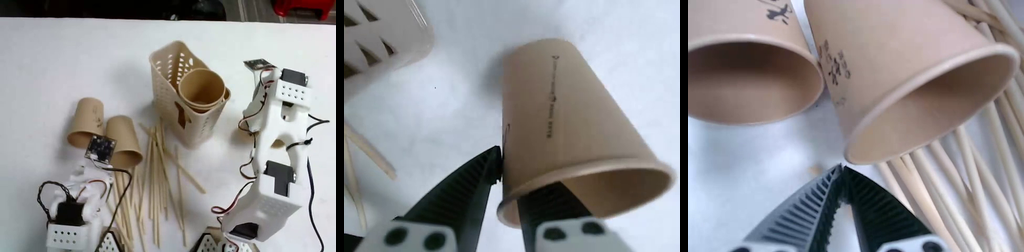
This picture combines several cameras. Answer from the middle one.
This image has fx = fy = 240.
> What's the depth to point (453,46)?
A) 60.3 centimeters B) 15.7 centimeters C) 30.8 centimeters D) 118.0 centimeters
B)
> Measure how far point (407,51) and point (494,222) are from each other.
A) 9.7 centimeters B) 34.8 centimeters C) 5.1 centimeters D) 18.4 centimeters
D)
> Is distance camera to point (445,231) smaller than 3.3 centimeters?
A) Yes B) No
B)
